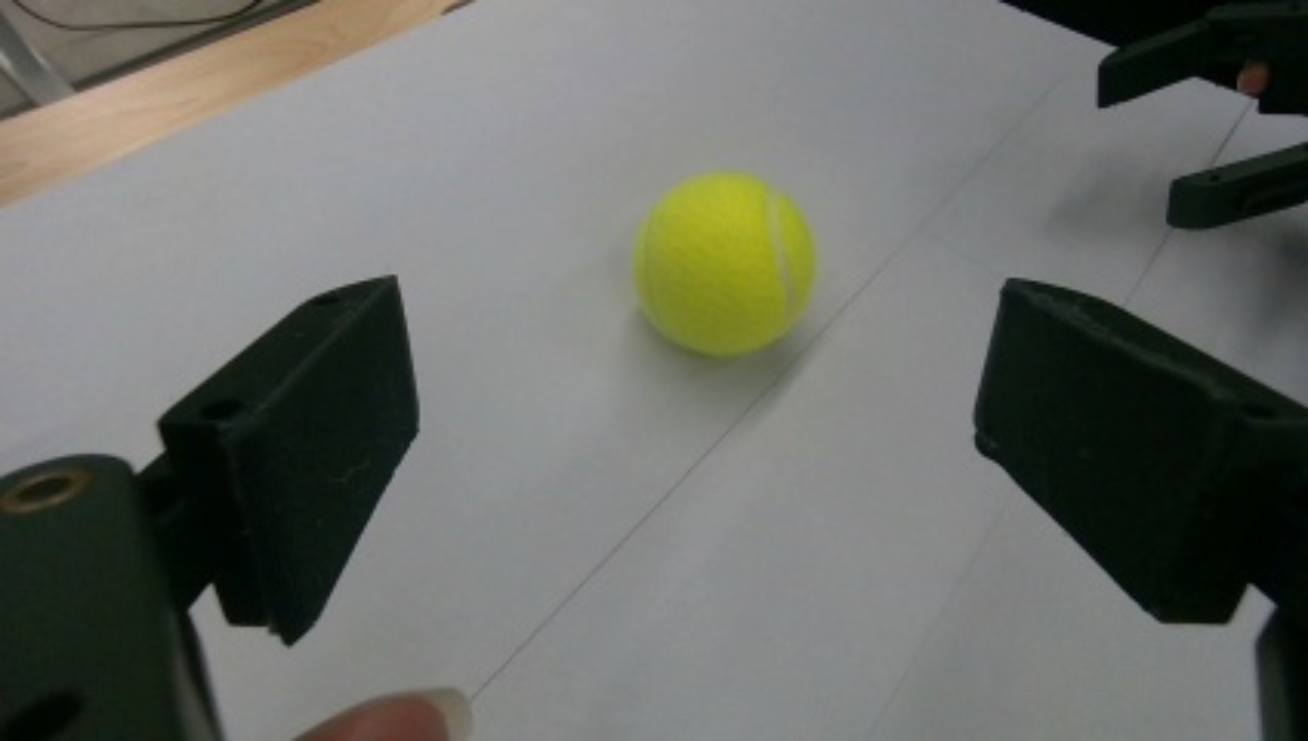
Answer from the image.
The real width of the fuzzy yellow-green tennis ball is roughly 0.063 meters.
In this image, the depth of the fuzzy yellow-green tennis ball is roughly 0.222 meters.
